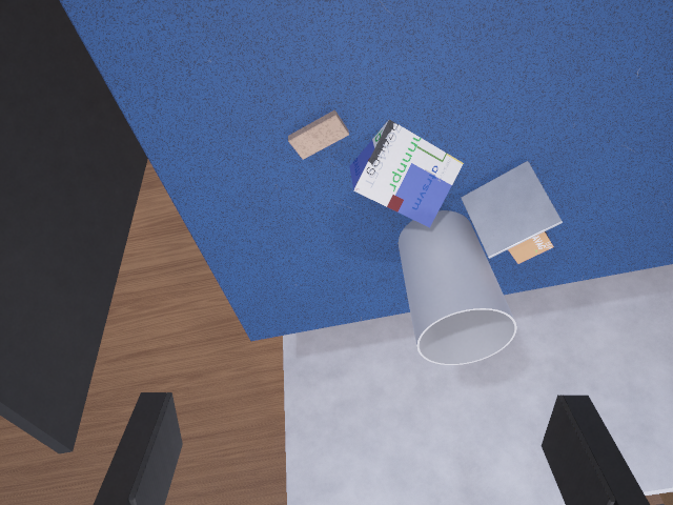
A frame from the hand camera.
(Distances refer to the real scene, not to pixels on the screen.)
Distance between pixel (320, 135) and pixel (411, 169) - 10 cm
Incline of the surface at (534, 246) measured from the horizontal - 0 degrees
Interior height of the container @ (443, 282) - 15 cm
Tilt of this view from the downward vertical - 47 degrees
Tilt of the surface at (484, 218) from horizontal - 73 degrees
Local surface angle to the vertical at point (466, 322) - 2 degrees
